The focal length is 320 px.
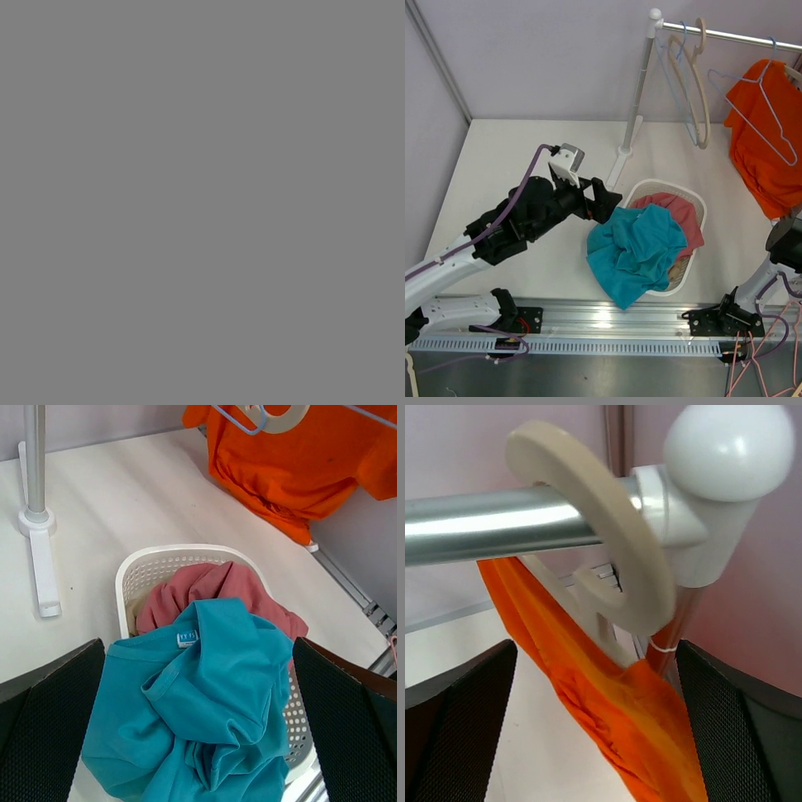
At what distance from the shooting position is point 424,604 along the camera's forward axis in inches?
23.61

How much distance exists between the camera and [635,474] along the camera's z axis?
0.296ft

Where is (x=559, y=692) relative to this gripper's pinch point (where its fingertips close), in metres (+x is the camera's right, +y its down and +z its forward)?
(-0.071, 0.131, 0.390)

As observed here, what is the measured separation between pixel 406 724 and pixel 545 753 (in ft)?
1.662

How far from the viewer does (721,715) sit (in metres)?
0.097

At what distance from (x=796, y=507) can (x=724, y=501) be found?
14.3 cm

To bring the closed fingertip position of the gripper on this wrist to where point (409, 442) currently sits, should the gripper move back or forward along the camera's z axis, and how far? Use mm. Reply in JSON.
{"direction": "forward", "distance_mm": 196}

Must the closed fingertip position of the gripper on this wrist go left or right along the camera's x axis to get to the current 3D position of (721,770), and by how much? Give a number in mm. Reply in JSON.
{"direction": "right", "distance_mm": 39}

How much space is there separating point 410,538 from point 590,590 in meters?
0.067

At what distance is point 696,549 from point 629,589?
25 mm

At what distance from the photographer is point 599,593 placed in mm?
132

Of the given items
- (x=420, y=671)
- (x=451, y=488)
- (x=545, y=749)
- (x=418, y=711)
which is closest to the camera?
(x=418, y=711)

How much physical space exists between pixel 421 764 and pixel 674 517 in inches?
3.41

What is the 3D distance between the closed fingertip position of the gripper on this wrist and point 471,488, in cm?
35.9

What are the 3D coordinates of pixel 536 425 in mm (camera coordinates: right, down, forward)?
(-18, -48, 87)

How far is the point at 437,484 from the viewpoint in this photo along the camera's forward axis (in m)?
0.398

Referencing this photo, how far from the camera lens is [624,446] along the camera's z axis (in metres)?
0.406

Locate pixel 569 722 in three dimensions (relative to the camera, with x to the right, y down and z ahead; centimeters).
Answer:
(-5.8, 19.9, 53.9)

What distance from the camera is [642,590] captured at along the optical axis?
0.098m

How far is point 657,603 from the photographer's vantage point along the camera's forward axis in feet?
0.325

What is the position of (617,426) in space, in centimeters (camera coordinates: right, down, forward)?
(1.6, -21.0, 38.4)

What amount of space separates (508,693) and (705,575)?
3.66 inches

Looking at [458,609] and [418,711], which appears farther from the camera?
[458,609]

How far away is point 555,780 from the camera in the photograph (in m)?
0.501

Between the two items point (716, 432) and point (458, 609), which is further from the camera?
point (458, 609)

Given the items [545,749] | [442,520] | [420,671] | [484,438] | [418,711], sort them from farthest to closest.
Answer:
[420,671], [545,749], [484,438], [442,520], [418,711]

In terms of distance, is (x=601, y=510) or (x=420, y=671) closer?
(x=601, y=510)
